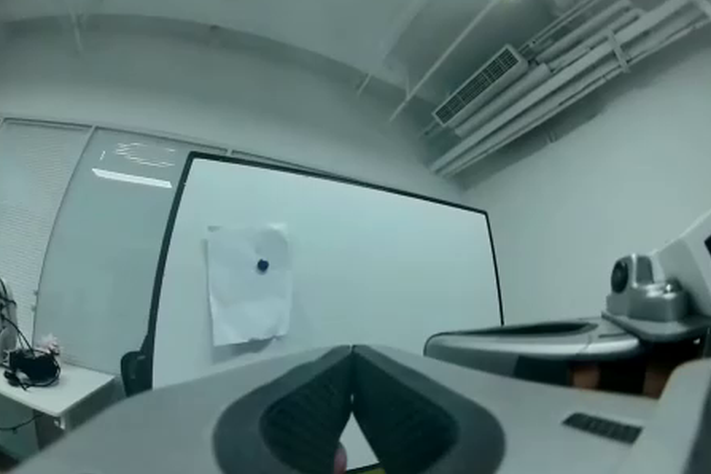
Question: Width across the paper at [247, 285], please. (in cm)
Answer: 21.0

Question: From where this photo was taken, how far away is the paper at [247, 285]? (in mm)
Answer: 561

